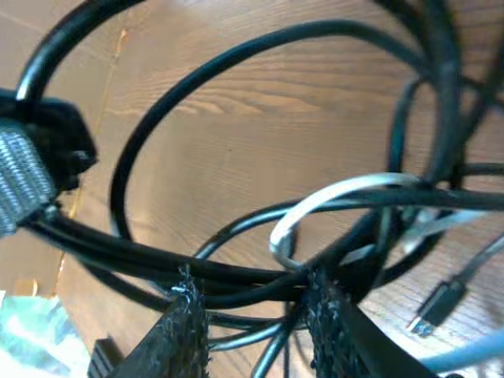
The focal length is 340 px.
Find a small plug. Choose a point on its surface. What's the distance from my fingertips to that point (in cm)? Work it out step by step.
Where the fingertips would meet: at (247, 312), depth: about 9.5 cm
Small plug: at (438, 306), depth: about 21.4 cm
Ahead = object depth - fingertip depth = 21.4 - 9.5 = 11.9 cm
Right of the fingertips: about 12.1 cm
Down from the fingertips: about 4.0 cm
Total distance = sqrt(ahead^2 + right^2 + down^2) = sqrt(11.9^2 + 12.1^2 + 4.0^2) = 17.4 cm
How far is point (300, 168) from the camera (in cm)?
32.5
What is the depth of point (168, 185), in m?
0.51
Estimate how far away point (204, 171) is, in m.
0.45
